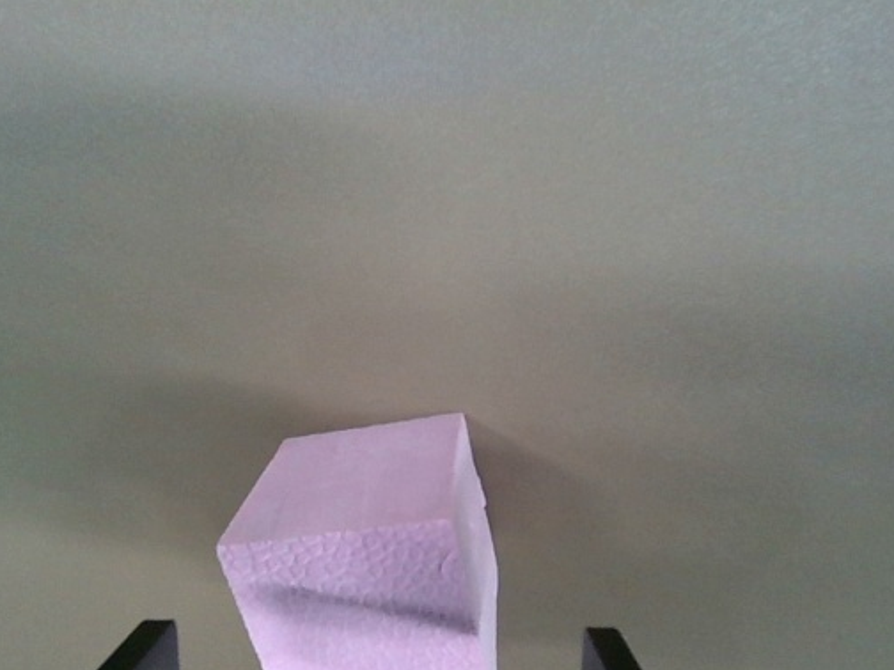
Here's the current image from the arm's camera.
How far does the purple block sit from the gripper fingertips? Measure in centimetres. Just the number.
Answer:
2.9
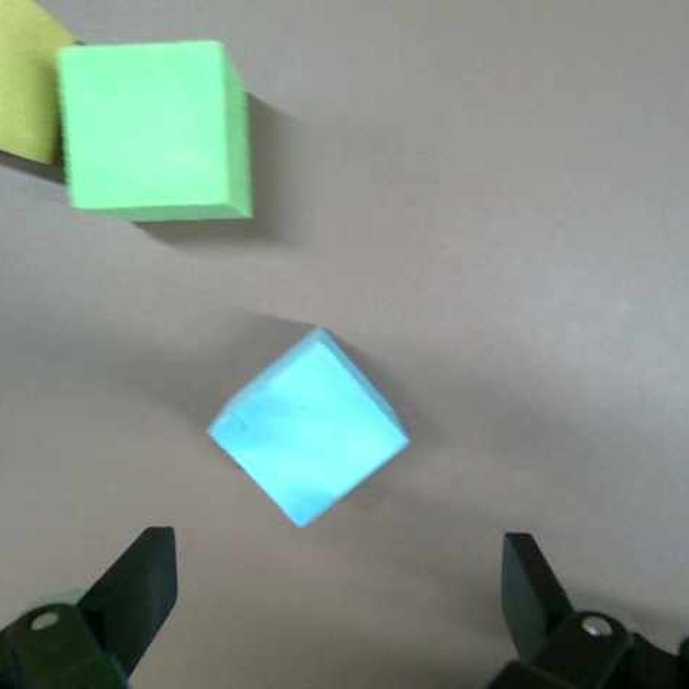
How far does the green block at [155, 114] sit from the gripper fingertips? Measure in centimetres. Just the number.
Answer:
17.4
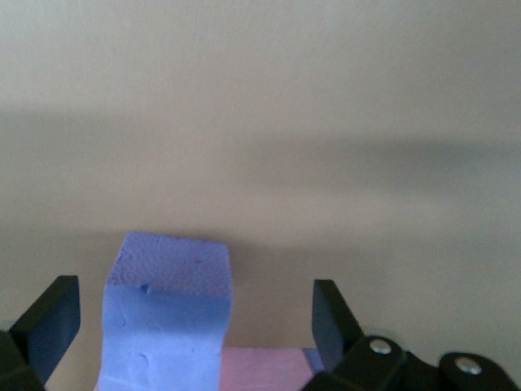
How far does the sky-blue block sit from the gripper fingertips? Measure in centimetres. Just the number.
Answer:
2.2
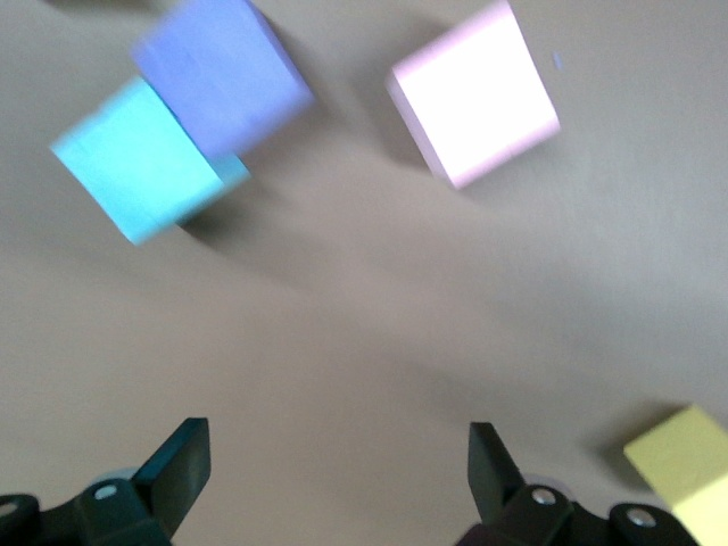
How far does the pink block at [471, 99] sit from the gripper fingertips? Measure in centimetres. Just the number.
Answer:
16.4
